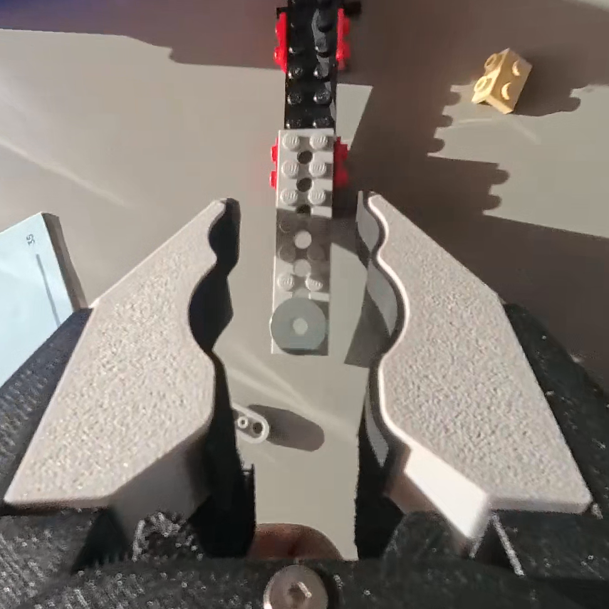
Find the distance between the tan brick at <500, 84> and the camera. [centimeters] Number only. 14.3
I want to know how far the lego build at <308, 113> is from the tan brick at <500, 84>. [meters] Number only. 0.056
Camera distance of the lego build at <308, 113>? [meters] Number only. 0.147
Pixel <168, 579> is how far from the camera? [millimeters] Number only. 54
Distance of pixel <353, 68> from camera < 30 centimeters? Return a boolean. True
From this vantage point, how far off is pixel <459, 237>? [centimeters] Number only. 14.8
